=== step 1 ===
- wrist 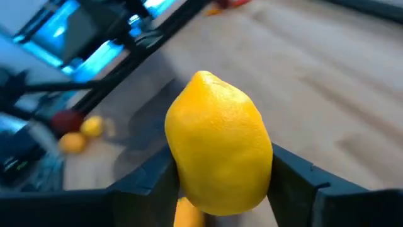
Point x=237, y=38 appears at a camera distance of 456 millimeters.
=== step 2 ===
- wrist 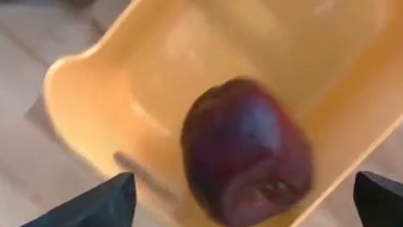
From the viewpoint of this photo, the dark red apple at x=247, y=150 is 137 millimeters away.
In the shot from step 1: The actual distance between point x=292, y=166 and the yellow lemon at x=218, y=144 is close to 28 millimeters.
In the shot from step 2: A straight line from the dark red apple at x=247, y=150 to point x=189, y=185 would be 39 millimeters long.
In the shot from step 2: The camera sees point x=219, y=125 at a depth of 145 millimeters.
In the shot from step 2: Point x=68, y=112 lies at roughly 165 millimeters from the camera.
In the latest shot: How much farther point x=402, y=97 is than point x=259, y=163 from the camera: 24 millimeters.
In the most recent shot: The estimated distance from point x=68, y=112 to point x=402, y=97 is 168 millimeters.
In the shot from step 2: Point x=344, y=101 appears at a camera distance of 203 millimeters.
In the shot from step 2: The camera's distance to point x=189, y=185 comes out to 161 millimeters.
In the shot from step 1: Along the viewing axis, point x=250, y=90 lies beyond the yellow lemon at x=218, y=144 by 292 millimeters.
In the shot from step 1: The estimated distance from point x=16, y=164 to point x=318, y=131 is 892 millimeters.
